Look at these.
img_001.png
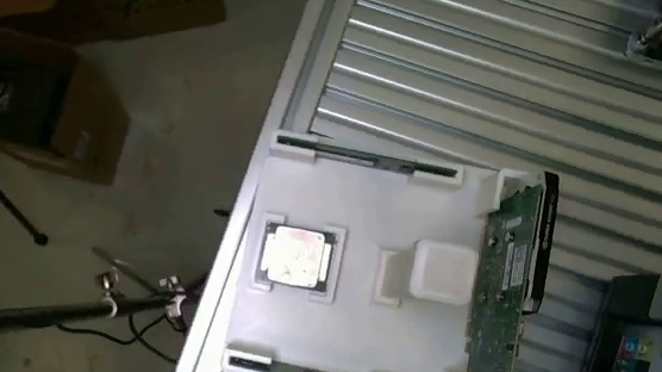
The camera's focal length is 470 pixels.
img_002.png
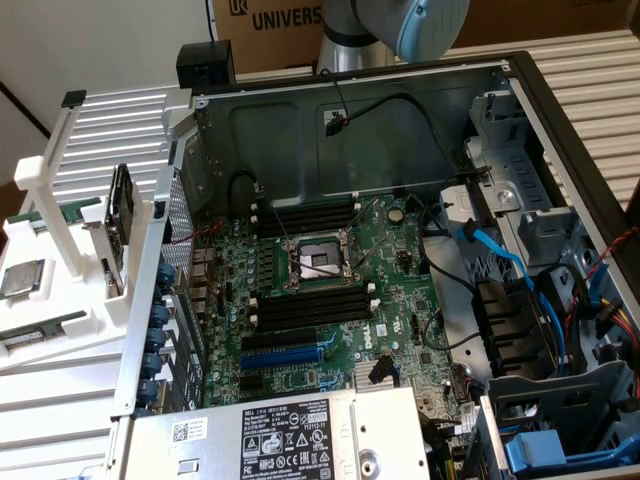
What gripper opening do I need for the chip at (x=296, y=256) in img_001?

Around 53 mm

